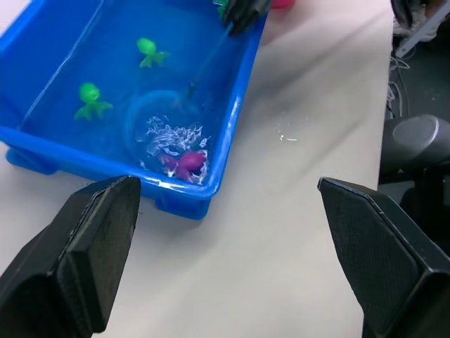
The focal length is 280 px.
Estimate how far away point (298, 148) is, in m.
0.300
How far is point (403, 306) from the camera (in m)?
0.058
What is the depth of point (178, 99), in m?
0.266
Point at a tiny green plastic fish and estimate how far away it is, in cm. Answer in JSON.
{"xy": [89, 93], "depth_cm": 24.3}
